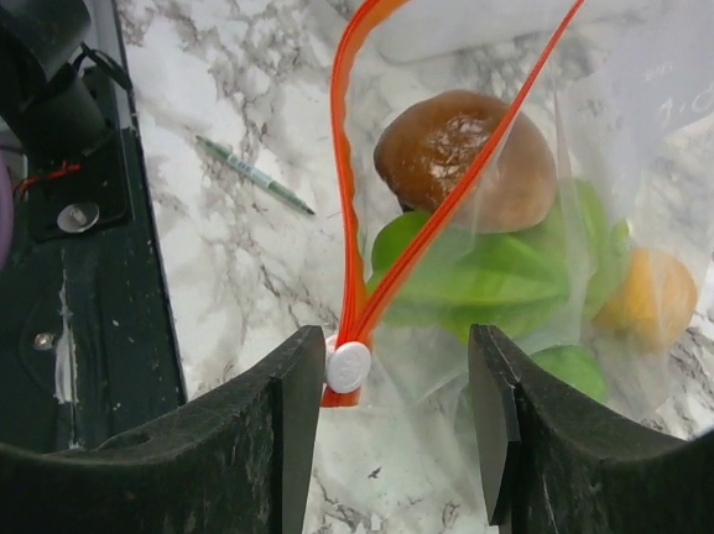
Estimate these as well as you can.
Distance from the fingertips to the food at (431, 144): 10 centimetres.
